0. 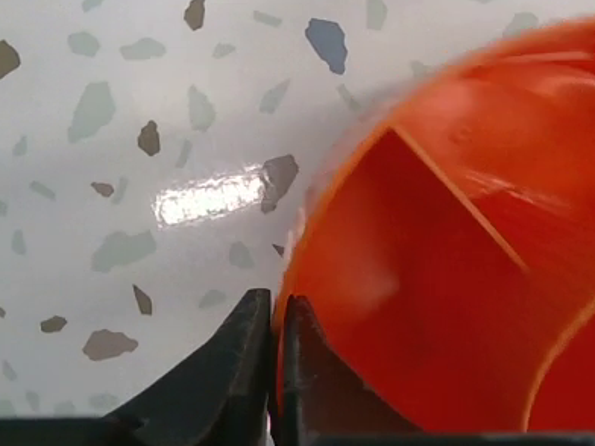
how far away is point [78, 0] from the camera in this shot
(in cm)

Approximately 21.3 centimeters.

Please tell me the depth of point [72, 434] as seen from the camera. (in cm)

Estimated at 3.3 centimeters.

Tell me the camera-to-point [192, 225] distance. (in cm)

Point [192, 225] sits about 22.1 centimeters away.

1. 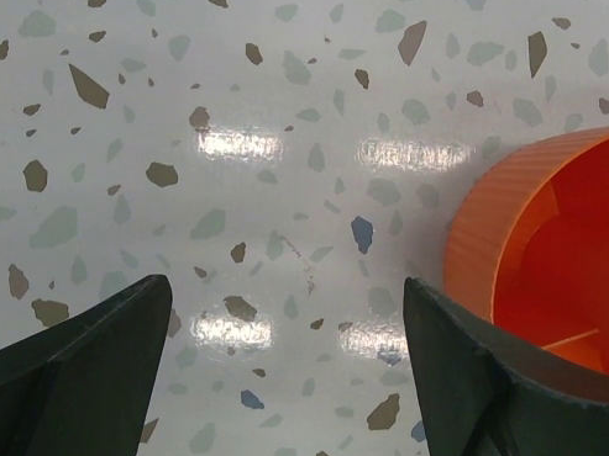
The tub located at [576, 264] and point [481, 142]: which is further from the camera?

That's point [481, 142].

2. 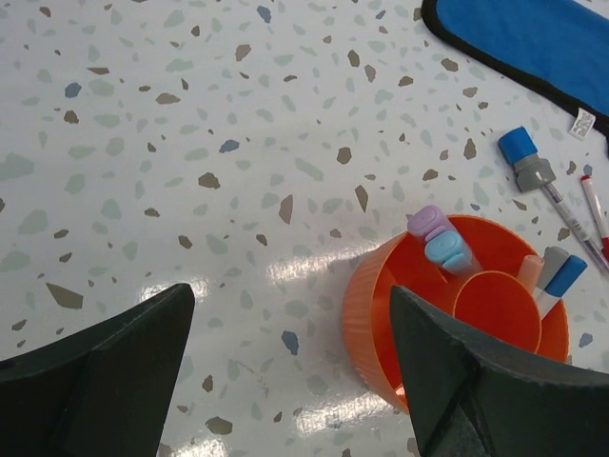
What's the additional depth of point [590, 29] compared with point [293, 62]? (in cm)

by 8.0 centimeters

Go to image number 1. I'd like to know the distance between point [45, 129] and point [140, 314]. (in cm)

21.3 centimeters

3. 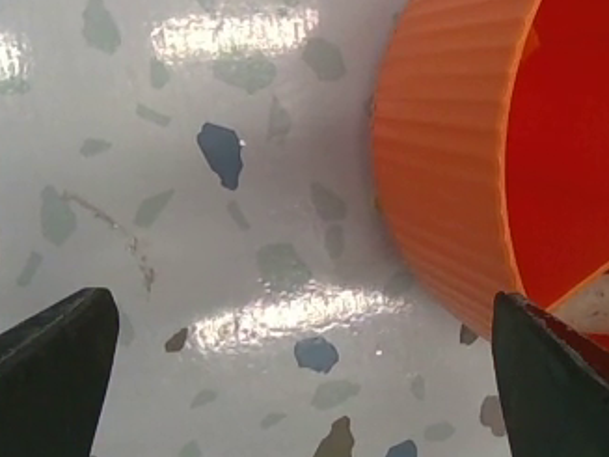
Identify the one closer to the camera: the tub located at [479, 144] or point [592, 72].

The tub located at [479, 144], by the look of it.

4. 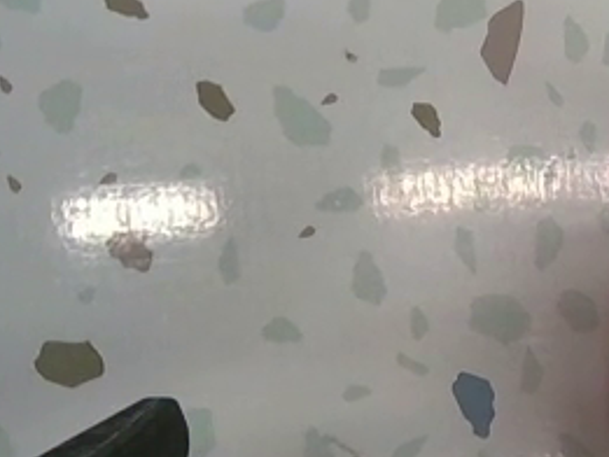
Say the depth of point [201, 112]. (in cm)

About 28.6 centimeters.

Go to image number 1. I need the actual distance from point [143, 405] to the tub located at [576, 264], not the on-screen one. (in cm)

approx 17.9 centimeters

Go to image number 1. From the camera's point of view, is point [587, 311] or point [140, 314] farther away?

Point [587, 311], I'd say.

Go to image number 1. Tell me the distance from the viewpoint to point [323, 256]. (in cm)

It's about 28.6 centimeters away.

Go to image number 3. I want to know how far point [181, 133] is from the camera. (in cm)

Close to 22.2 centimeters.

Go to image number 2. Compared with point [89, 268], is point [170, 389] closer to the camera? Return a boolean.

true

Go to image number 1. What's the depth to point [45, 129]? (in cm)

It's about 28.3 centimeters away.

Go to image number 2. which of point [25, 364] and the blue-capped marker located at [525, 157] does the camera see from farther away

The farther one is the blue-capped marker located at [525, 157].

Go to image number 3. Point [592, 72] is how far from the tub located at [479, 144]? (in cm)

Straight line: 6.1 centimeters.

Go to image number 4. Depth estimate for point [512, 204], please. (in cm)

I'd estimate 28.7 centimeters.

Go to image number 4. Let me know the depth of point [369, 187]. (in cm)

Close to 28.6 centimeters.

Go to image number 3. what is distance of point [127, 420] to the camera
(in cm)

Depth: 22.9 centimeters.

